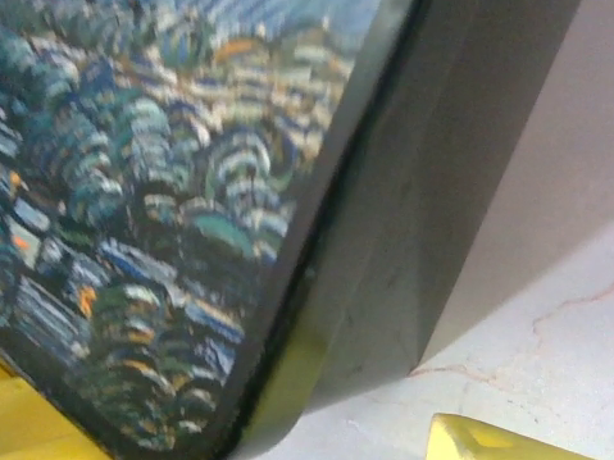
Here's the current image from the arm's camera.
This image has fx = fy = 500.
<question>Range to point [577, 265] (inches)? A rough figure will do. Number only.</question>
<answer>5</answer>
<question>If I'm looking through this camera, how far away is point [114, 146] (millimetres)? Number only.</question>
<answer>66</answer>
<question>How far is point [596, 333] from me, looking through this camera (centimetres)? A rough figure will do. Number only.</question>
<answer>11</answer>
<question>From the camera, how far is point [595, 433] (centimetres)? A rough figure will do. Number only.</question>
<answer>11</answer>
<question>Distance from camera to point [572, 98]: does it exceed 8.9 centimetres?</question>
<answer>yep</answer>
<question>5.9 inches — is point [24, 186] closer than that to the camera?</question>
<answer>yep</answer>
